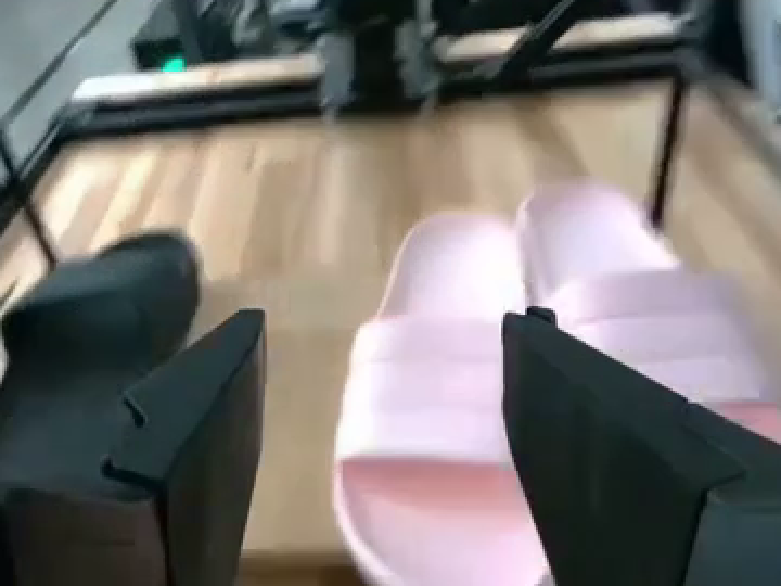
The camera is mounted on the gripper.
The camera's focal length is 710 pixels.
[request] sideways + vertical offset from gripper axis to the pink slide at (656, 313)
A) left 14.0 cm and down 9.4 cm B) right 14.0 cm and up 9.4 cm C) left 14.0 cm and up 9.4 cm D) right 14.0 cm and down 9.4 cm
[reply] D
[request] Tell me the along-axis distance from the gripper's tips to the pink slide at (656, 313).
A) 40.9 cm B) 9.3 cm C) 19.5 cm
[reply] C
